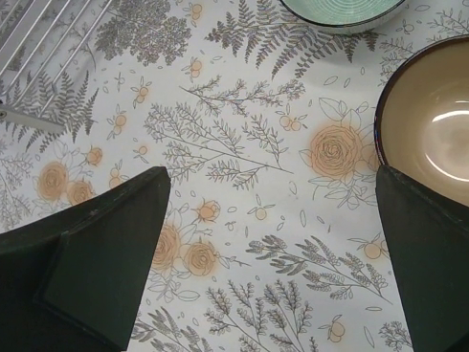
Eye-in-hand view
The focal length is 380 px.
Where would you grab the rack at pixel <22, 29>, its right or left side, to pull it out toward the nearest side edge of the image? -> left
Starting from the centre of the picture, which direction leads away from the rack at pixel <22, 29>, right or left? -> right
